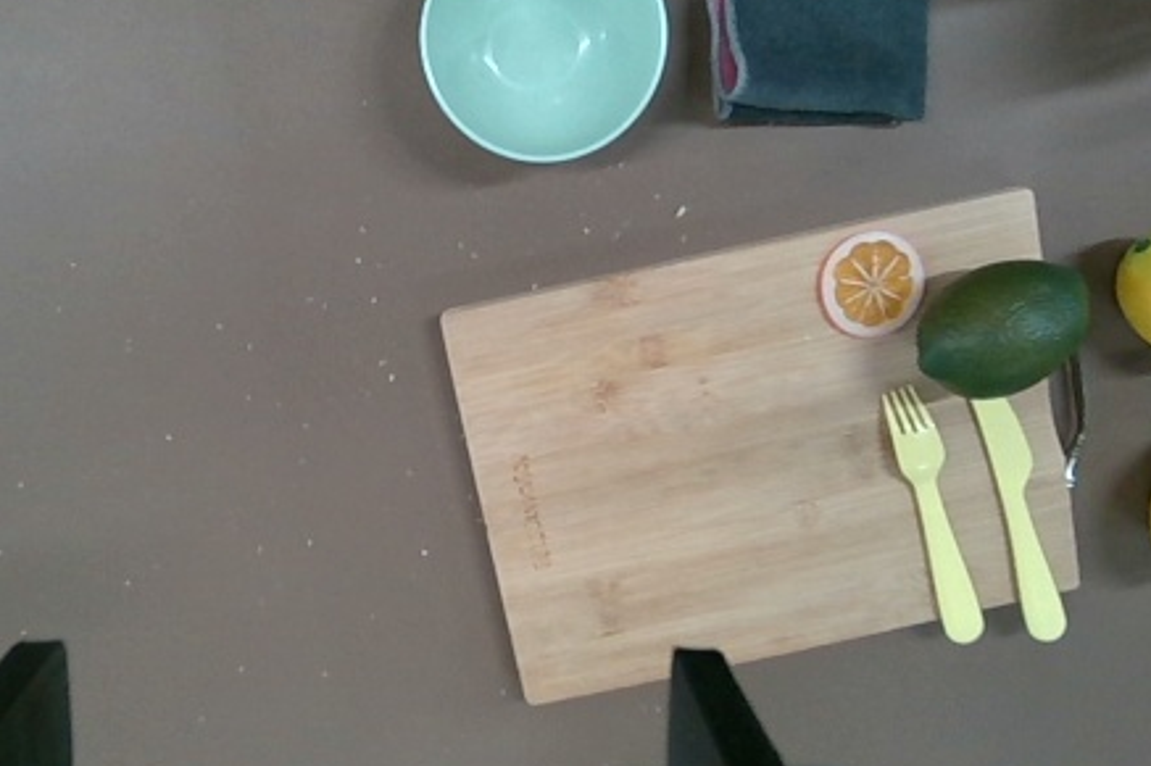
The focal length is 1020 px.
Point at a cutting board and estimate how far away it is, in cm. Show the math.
Position in the image: (688, 480)
Endpoints: (734, 251), (819, 642)
Span in pixels = √((819 − 734)² + (642 − 251)²) = 400 px
Physical span ≈ 23.5 cm
Depth = focal length × physical span ÷ span in pixels = 1020 × 23.5 ÷ 400 = 59.9 cm
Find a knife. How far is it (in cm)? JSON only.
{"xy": [1004, 440], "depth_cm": 56.5}
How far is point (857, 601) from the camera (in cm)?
58.4
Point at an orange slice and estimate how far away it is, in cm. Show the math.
Position in the image: (870, 272)
Endpoints: (820, 284), (923, 284)
Span in pixels = 923 − 820 = 103 px
Physical span ≈ 5.6 cm
Depth = focal length × physical span ÷ span in pixels = 1020 × 5.6 ÷ 103 = 55.5 cm
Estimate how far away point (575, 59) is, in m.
0.53
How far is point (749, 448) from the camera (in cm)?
56.8
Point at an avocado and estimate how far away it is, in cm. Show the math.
Position in the image: (1010, 322)
Endpoints: (1003, 261), (1003, 396)
Span in pixels = 396 − 261 = 135 px
Physical span ≈ 6.8 cm
Depth = focal length × physical span ÷ span in pixels = 1020 × 6.8 ÷ 135 = 51.4 cm
